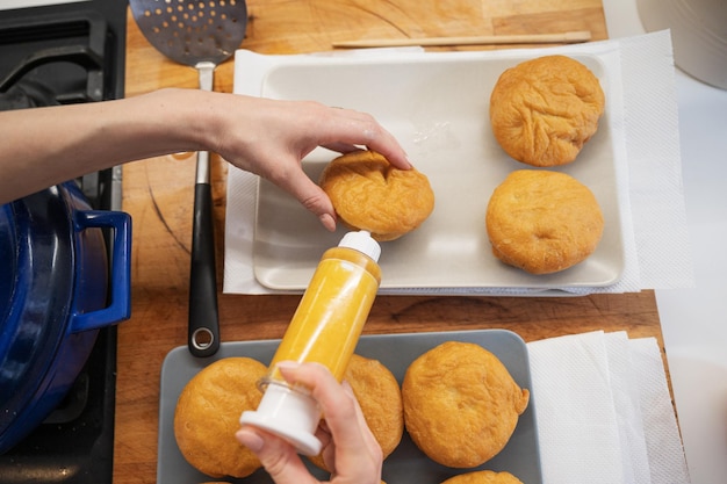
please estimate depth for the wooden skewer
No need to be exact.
Around 71 cm.

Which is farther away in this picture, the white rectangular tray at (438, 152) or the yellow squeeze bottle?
That's the white rectangular tray.

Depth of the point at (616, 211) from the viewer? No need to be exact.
The camera is 66 cm from the point at (616, 211).

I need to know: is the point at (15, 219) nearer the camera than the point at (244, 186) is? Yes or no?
yes

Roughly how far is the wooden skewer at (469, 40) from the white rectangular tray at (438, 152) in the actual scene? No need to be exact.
Somewhere around 11 cm.

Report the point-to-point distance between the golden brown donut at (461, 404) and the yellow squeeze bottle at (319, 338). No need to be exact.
Best guess: 15 cm.

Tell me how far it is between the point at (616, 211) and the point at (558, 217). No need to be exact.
I get 7 cm.

